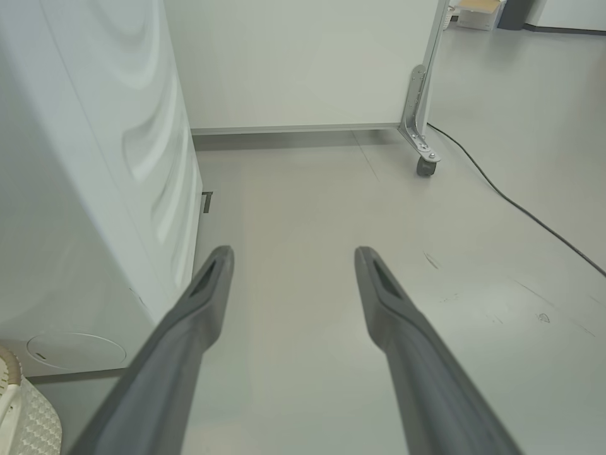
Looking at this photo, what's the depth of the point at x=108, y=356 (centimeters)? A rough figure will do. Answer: 35 cm
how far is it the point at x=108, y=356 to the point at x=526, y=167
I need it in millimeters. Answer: 1023 mm
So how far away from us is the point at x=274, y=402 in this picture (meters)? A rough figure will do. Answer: 0.39 m
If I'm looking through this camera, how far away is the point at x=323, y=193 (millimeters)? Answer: 730 mm
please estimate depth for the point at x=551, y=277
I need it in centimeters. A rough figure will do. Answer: 58 cm
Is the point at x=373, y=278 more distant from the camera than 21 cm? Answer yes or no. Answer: no
